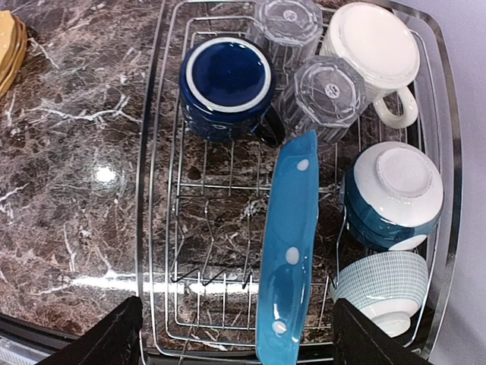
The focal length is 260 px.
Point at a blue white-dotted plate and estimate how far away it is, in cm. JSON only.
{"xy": [284, 293], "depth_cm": 11.1}
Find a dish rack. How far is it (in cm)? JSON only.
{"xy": [203, 222], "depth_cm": 30.9}
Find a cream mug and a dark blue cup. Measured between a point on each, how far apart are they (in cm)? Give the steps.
Cream mug: pixel (367, 36), depth ≈ 19.8 cm
Dark blue cup: pixel (226, 79), depth ≈ 20.2 cm
Gap in the image plane ≈ 14.3 cm
Depth gap = 20.2 − 19.8 = 0.4 cm
Total distance = √(gap in the image plane² + depth gap²) = √(14.3² + 0.4²) = 14.3 cm
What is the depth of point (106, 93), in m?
0.316
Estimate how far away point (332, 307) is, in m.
0.302
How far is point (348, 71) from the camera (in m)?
0.196
